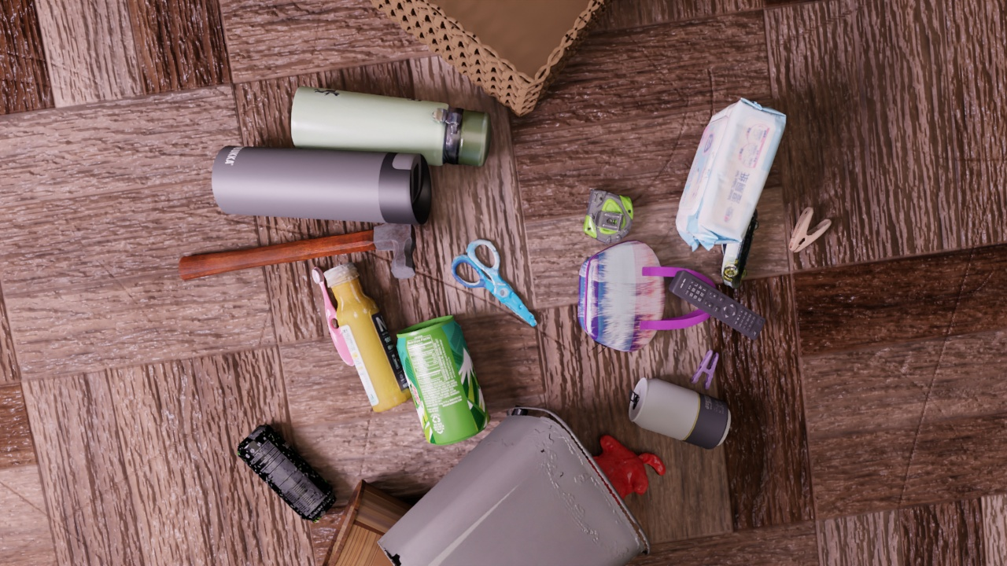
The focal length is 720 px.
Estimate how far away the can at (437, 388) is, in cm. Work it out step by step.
Opposite edges: (424, 321), (463, 440)
Physical size ≈ 15.5 cm
Size in pixels = √((463 − 424)² + (440 − 321)²) = 125 px
Distance from the camera = focal length × physical size ÷ size in pixels = 720 × 15.5 ÷ 125 = 89.3 cm
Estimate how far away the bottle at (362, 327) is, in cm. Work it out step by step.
Opposite edges: (336, 266), (395, 406)
Physical size ≈ 19.0 cm
Size in pixels = √((395 − 336)² + (406 − 266)²) = 152 px
Distance from the camera = focal length × physical size ÷ size in pixels = 720 × 19.0 ÷ 152 = 90.0 cm
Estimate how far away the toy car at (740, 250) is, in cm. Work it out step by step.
Opposite edges: (757, 209), (734, 288)
Physical size ≈ 10.3 cm
Size in pixels = √((757 − 734)² + (288 − 209)²) = 82 px
Distance from the camera = focal length × physical size ÷ size in pixels = 720 × 10.3 ÷ 82 = 90.4 cm
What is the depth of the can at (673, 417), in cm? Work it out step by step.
Opposite edges: (630, 397), (729, 429)
Physical size ≈ 13.2 cm
Size in pixels = √((729 − 630)² + (429 − 397)²) = 104 px
Distance from the camera = focal length × physical size ÷ size in pixels = 720 × 13.2 ÷ 104 = 91.4 cm
